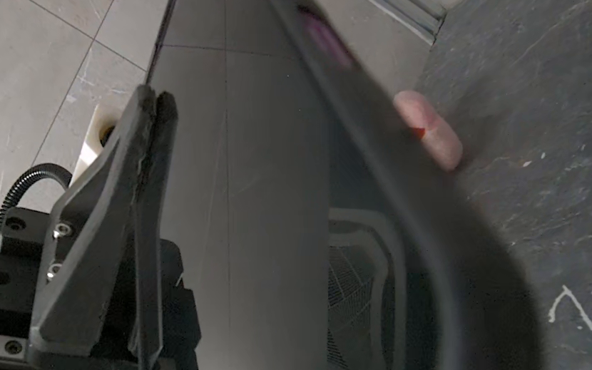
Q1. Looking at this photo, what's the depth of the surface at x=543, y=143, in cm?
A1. That's 44.9 centimeters.

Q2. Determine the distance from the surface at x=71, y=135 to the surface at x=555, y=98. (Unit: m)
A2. Close to 0.550 meters.

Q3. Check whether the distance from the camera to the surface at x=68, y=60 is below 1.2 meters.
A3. yes

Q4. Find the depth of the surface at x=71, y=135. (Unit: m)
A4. I'd say 0.634 meters.

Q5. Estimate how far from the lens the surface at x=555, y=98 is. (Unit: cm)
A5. That's 46.7 centimeters.

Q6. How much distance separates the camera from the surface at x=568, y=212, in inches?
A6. Depth: 15.2 inches.

